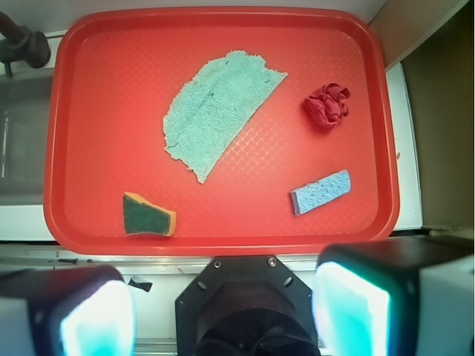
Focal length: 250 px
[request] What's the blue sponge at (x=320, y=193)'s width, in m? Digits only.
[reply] 0.029
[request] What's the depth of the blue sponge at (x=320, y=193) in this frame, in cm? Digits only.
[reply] 28.7
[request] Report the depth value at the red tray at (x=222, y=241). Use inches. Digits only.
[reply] 11.0
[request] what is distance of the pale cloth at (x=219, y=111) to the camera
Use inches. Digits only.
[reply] 11.8
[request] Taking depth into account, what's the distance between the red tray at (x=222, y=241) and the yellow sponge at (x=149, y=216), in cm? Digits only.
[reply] 8.6
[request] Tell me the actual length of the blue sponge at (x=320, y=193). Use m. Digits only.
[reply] 0.077
